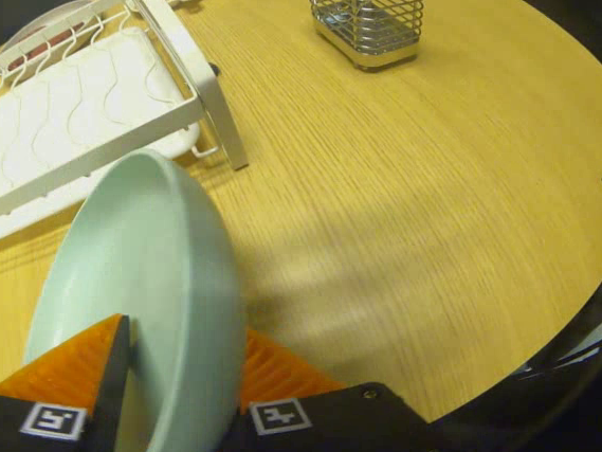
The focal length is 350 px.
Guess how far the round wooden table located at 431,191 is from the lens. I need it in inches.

8.2 inches

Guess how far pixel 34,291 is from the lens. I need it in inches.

7.6 inches

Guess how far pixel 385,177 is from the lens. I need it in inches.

8.5 inches

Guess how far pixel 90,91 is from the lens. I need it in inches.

10.9 inches

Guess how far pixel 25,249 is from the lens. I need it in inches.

8.2 inches

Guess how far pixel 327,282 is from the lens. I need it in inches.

7.5 inches

